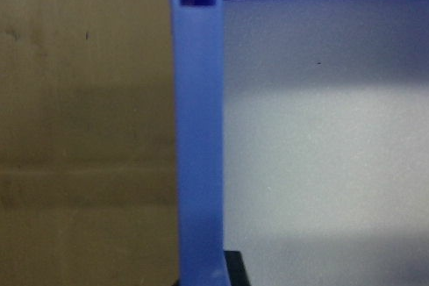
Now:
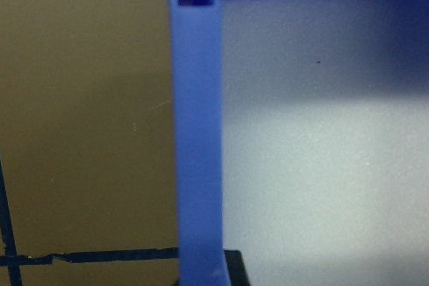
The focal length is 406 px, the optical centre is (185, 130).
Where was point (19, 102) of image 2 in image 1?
out of view
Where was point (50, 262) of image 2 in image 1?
out of view
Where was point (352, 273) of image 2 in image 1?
out of view
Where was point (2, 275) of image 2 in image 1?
out of view
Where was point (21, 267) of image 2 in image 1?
out of view
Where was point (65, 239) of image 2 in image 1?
out of view
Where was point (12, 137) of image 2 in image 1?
out of view
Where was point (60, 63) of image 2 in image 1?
out of view
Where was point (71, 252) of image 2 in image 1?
out of view
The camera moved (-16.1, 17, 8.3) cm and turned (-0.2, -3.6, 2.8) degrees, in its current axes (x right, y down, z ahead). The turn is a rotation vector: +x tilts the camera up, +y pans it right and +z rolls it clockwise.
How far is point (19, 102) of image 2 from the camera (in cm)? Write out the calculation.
Same point in image 1: out of view, so can't triangulate
Estimated depth ≈ 31.5 cm
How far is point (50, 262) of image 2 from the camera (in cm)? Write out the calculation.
Same point in image 1: out of view, so can't triangulate
Estimated depth ≈ 34.4 cm
